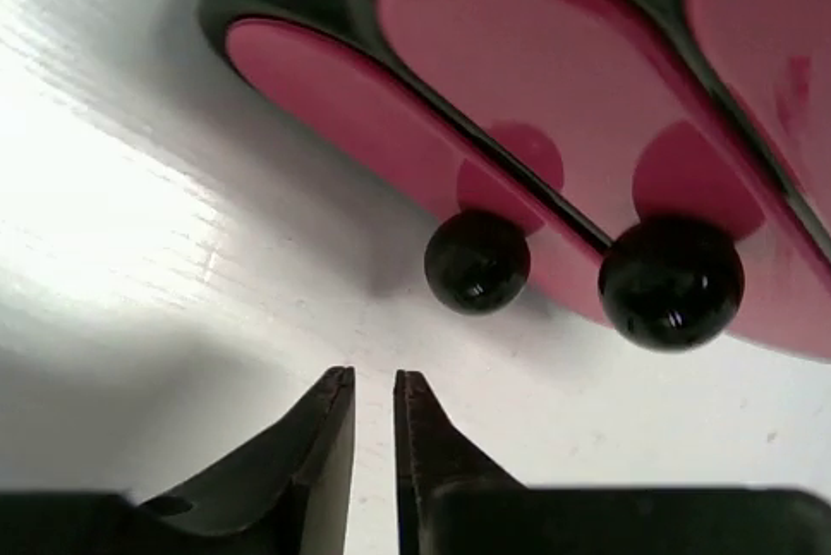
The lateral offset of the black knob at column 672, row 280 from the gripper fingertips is 6.3 cm to the right.
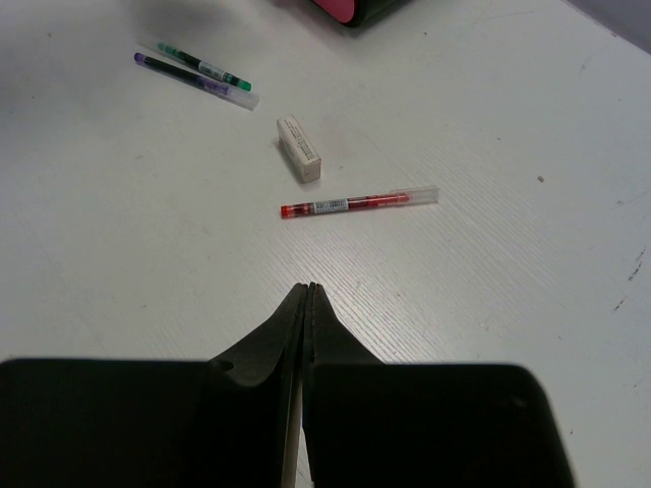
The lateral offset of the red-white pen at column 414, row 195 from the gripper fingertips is 8.4 cm to the right.
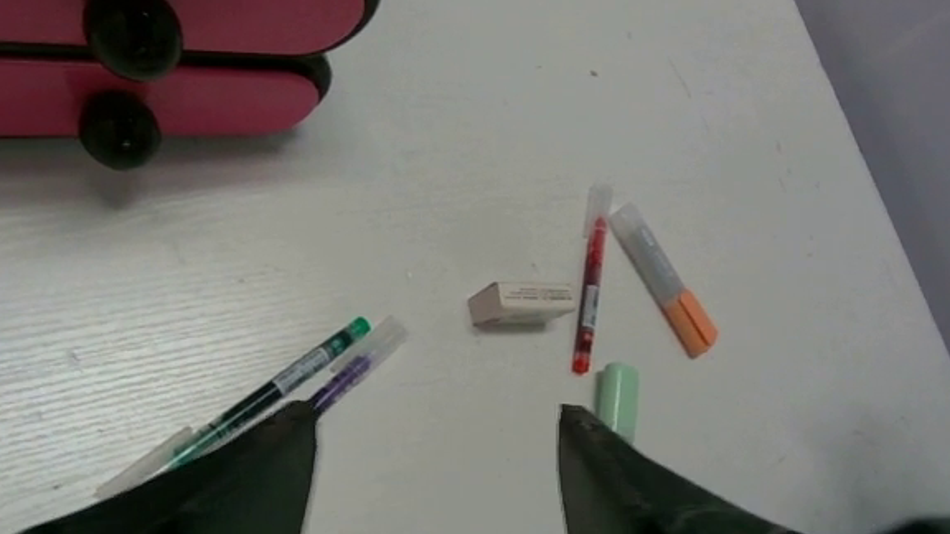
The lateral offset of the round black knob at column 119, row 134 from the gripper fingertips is 13.0 cm to the left.
